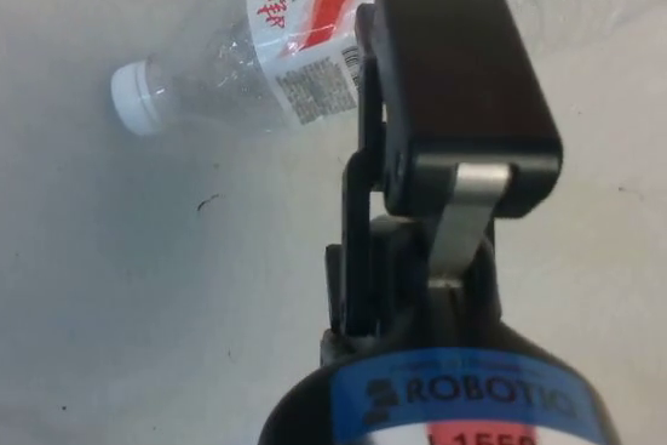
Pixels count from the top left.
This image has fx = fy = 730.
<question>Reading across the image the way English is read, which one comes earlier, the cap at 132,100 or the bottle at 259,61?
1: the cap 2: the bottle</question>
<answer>1</answer>
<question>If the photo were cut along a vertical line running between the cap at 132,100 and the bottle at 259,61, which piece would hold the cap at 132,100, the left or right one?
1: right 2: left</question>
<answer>2</answer>
